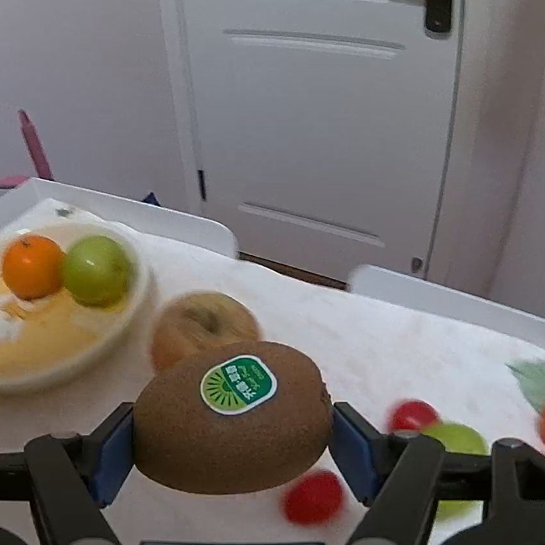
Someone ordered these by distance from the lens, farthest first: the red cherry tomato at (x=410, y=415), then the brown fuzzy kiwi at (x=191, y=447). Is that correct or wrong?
correct
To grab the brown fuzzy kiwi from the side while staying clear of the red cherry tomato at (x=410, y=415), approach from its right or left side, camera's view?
left
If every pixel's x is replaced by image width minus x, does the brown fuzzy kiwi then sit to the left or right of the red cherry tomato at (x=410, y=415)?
right
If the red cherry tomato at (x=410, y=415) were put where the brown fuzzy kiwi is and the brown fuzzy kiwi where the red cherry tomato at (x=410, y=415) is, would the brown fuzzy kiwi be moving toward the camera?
no
